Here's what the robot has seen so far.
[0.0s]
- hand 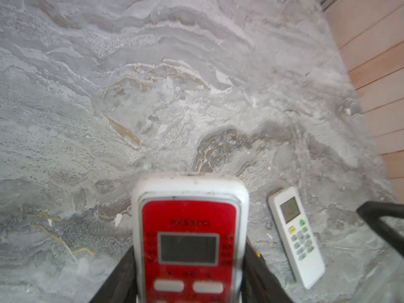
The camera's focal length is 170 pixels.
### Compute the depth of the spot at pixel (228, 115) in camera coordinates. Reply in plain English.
Along the camera's viewing axis, the spot at pixel (228, 115) is 11 in out.

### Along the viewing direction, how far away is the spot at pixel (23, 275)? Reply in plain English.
The camera depth at the spot at pixel (23, 275) is 5 in.

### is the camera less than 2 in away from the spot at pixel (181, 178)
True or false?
false

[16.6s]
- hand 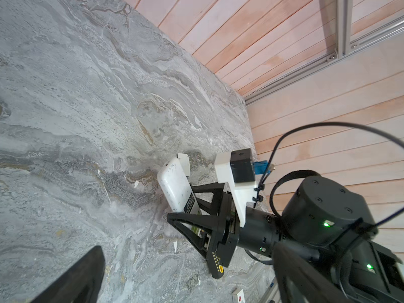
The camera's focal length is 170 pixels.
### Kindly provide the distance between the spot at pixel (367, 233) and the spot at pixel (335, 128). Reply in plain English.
In the real scene, the spot at pixel (367, 233) and the spot at pixel (335, 128) are separated by 25 in, point to point.

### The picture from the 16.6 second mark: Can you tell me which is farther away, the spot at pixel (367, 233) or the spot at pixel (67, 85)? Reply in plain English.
Depth comparison of the spot at pixel (367, 233) and the spot at pixel (67, 85): the farther is the spot at pixel (67, 85).

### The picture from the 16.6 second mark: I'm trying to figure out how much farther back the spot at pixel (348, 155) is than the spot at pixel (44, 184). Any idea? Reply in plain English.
Relative to the spot at pixel (44, 184), the spot at pixel (348, 155) is further back by 19 in.

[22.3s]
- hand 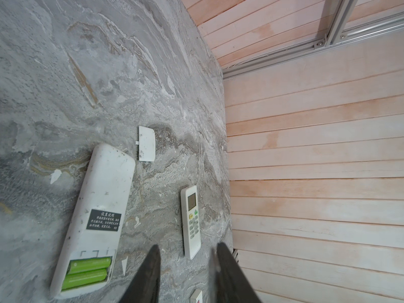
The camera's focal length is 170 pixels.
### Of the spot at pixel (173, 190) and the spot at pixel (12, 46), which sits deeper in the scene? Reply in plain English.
Of the two, the spot at pixel (173, 190) and the spot at pixel (12, 46), the farther is the spot at pixel (173, 190).

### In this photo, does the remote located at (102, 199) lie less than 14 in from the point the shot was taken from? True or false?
true

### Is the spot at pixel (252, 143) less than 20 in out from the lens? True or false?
false

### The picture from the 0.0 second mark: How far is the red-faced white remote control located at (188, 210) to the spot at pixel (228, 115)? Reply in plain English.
The distance separating the red-faced white remote control located at (188, 210) and the spot at pixel (228, 115) is roughly 9 in.

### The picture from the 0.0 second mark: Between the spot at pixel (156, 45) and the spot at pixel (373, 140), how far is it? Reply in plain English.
The spot at pixel (373, 140) and the spot at pixel (156, 45) are 22 in apart.

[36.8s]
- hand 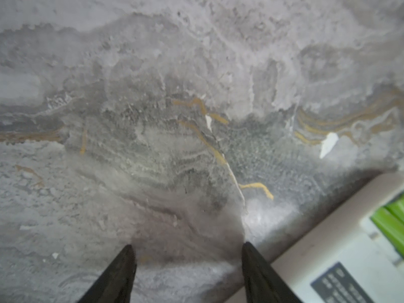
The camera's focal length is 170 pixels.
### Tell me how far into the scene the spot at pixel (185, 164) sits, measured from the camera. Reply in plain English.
The camera depth at the spot at pixel (185, 164) is 3 in.

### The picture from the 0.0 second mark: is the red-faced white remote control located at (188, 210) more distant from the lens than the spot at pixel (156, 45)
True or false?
false

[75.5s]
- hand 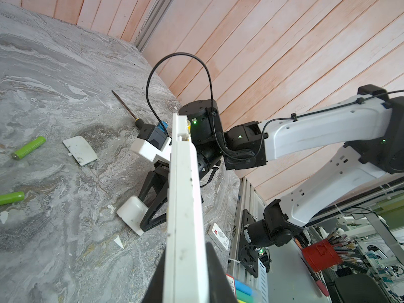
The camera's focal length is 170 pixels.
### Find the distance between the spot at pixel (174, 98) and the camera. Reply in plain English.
Relative to the camera, the spot at pixel (174, 98) sits at a depth of 27 in.

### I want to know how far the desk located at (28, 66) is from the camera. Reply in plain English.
The desk located at (28, 66) lies at roughly 11 in from the camera.

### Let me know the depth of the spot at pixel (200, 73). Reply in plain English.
The spot at pixel (200, 73) sits 29 in from the camera.

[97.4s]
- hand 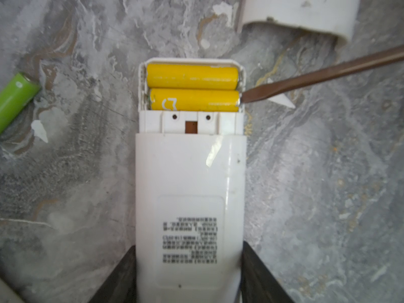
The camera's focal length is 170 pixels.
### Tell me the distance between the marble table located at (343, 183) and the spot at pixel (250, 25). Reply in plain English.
The real-world distance between the marble table located at (343, 183) and the spot at pixel (250, 25) is approximately 4 in.

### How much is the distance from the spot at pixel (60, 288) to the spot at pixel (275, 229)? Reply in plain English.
The spot at pixel (275, 229) lies at a distance from the spot at pixel (60, 288) of about 5 in.

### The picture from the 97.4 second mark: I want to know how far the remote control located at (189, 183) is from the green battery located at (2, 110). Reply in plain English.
The Euclidean distance from the remote control located at (189, 183) to the green battery located at (2, 110) measures 4 in.

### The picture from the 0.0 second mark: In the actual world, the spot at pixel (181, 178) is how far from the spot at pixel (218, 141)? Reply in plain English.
Taking depth into account, the spot at pixel (181, 178) and the spot at pixel (218, 141) are 8 in apart.

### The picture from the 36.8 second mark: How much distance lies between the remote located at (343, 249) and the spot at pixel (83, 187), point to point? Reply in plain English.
The direct distance between the remote located at (343, 249) and the spot at pixel (83, 187) works out to 5 in.

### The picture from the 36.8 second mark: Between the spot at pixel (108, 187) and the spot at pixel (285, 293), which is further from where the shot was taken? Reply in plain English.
Comparing the spot at pixel (108, 187) and the spot at pixel (285, 293), the more distant object is the spot at pixel (108, 187).

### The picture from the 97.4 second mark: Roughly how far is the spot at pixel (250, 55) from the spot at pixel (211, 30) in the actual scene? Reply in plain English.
Between the spot at pixel (250, 55) and the spot at pixel (211, 30), the distance is 1 in.

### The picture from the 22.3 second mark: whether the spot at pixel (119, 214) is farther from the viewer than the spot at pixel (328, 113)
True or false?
false

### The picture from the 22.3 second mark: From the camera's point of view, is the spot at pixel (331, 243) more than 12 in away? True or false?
true

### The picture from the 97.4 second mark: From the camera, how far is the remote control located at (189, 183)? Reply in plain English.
The camera is separated from the remote control located at (189, 183) by 3 in.

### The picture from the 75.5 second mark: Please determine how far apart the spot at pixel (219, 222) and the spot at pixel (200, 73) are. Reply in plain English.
The segment joining the spot at pixel (219, 222) and the spot at pixel (200, 73) has a length of 22 in.

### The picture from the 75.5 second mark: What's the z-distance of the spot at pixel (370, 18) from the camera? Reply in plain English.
The picture puts the spot at pixel (370, 18) at a depth of 22 in.

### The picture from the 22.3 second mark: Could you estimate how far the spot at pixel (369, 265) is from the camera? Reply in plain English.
The camera sees the spot at pixel (369, 265) at a depth of 23 in.

